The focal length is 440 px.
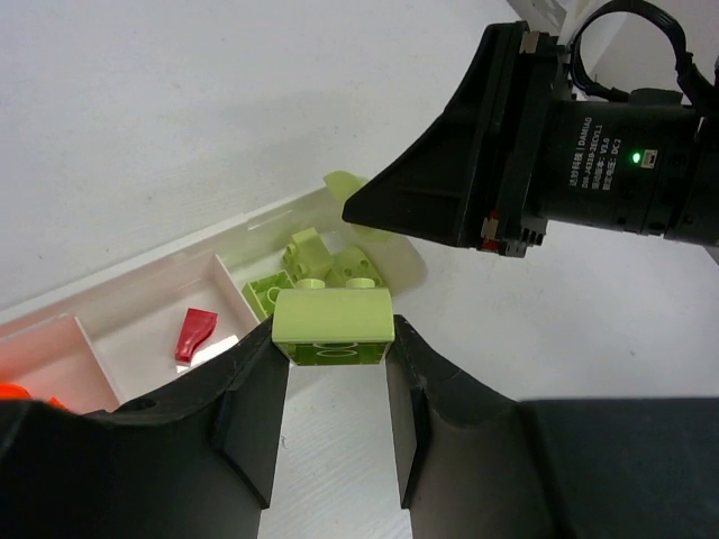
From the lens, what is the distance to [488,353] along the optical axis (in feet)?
1.21

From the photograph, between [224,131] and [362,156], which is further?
[362,156]

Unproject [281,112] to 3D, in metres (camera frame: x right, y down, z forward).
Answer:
(-0.074, -0.150, 0.402)

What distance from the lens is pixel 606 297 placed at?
445 mm

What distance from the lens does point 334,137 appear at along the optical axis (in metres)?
0.41

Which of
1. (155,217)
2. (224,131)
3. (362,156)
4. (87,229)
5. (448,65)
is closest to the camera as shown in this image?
(87,229)

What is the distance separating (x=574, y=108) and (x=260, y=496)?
0.20 m

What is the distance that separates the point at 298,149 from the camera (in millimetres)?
391

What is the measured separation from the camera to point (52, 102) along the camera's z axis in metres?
0.33

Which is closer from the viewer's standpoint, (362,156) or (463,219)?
(463,219)

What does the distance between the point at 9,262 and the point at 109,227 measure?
0.06 metres

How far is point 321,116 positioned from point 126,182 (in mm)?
184

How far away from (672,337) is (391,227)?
389mm

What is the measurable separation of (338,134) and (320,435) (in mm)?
268

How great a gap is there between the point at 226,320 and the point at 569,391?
11.58 inches

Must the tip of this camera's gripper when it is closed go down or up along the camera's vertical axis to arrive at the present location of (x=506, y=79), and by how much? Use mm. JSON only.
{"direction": "up", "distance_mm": 101}

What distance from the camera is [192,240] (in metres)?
0.26

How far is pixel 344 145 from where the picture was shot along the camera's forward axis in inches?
16.16

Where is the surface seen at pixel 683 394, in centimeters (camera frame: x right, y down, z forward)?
(31.5, 11.6, 42.5)

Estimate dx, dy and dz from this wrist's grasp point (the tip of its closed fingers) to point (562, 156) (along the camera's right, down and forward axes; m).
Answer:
(0.093, -0.068, 0.041)

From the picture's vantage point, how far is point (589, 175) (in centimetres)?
18.6

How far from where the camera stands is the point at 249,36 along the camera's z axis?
1.405ft

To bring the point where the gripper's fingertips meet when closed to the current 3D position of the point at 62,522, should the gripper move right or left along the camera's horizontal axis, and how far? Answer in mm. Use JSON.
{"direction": "left", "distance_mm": 21}

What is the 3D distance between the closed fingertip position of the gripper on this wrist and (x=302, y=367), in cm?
17.4

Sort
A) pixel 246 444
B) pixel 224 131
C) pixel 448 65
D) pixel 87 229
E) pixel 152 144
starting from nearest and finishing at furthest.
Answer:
pixel 246 444 → pixel 87 229 → pixel 152 144 → pixel 224 131 → pixel 448 65

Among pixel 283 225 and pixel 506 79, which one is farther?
pixel 283 225

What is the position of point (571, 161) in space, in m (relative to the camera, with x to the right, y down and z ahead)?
(0.090, -0.050, 0.189)
